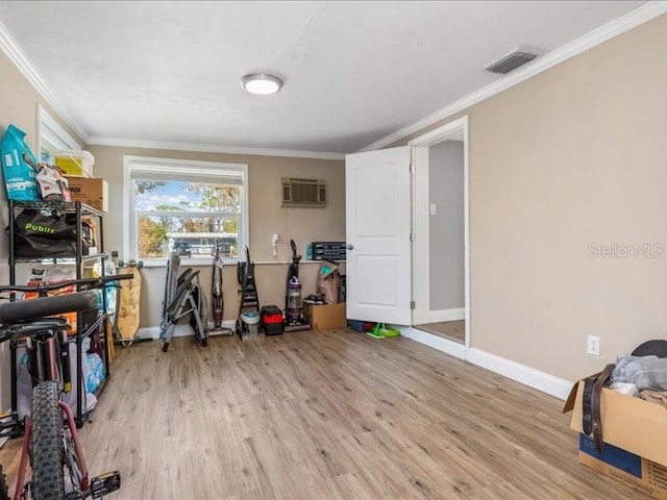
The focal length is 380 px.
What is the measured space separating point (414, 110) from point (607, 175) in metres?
1.79

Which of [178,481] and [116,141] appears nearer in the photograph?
[178,481]

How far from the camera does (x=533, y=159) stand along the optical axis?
8.74 feet

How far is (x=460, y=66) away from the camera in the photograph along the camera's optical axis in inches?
103

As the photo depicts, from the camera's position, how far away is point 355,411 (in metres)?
2.34

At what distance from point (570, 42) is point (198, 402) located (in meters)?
3.28

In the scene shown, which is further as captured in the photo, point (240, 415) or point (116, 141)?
point (116, 141)

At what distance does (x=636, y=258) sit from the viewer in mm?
2082

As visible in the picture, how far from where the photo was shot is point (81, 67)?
2527 mm

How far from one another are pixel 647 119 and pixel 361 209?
2719mm

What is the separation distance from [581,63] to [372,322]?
309cm

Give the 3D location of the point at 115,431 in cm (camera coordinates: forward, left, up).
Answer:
(212, 122, -102)

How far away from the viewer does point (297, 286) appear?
15.3 ft

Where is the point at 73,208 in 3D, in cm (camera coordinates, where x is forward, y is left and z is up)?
(251, 172, 27)

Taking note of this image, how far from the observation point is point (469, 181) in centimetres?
324

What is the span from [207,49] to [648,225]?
2.71m

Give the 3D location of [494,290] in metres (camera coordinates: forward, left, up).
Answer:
(3.00, -1.28, -0.32)

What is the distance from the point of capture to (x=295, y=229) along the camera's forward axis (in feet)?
16.4

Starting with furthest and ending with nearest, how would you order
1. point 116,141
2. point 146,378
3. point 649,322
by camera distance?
1. point 116,141
2. point 146,378
3. point 649,322

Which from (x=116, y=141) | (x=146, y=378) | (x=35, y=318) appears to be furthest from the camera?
(x=116, y=141)

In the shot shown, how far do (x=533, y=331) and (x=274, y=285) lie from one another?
120 inches

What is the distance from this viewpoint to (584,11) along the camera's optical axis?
6.61ft

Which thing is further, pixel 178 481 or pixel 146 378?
pixel 146 378
